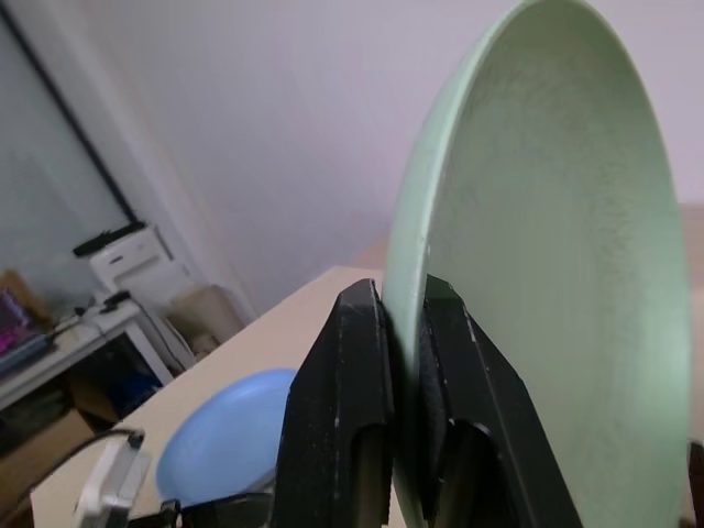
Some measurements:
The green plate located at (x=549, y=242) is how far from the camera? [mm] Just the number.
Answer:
154
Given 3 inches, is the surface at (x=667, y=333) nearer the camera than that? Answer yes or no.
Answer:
no
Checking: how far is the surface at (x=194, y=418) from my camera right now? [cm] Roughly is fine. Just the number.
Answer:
54
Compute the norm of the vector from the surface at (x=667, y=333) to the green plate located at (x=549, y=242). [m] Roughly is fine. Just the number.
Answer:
0.08
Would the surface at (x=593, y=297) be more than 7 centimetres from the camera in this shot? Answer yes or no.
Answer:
yes
